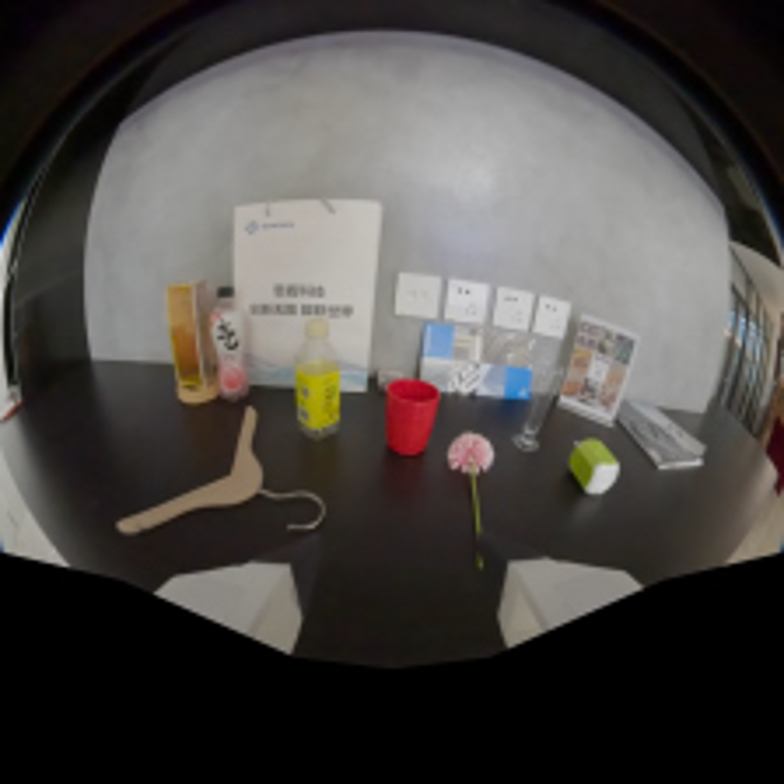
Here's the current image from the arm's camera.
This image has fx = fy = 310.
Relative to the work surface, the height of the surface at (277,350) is 3.1 inches.
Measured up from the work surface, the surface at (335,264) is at 9.5 inches.
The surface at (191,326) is 5.7 inches above the work surface.
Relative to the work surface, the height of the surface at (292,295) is 7.3 inches.
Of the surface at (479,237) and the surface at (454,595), the surface at (479,237) is higher.
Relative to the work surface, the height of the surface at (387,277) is 8.6 inches.
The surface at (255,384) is 0.0 inches above the work surface.
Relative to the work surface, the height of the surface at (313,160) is 18.3 inches.
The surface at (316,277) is 8.6 inches above the work surface.
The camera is 10.6 inches above the work surface.
